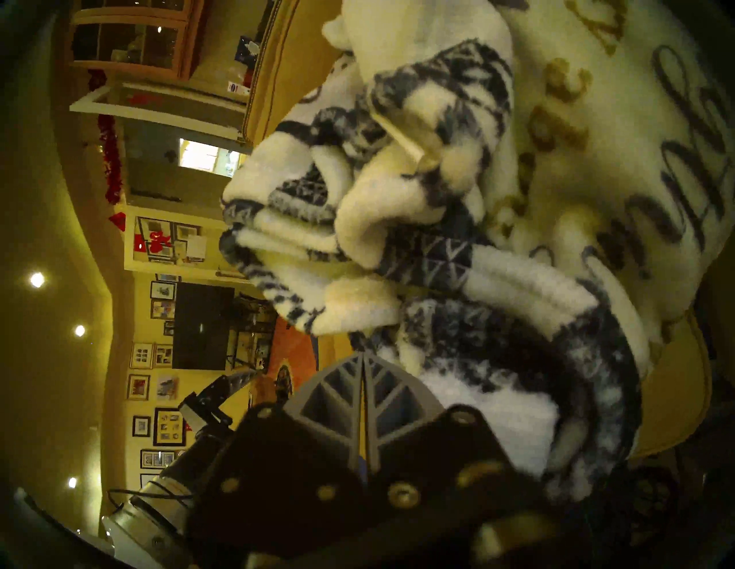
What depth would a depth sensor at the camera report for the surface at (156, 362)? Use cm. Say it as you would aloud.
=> four hundred seven centimetres
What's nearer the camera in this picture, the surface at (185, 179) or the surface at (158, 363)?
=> the surface at (185, 179)
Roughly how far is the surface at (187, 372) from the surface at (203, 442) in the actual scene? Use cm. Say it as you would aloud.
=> four hundred ninety-eight centimetres
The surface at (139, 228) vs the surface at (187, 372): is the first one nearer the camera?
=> yes
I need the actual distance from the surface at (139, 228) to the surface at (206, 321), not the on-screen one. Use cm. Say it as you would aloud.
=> one hundred sixty-eight centimetres
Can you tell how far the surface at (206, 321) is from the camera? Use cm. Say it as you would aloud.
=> four hundred eight centimetres
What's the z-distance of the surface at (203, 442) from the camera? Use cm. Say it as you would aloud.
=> twenty-four centimetres
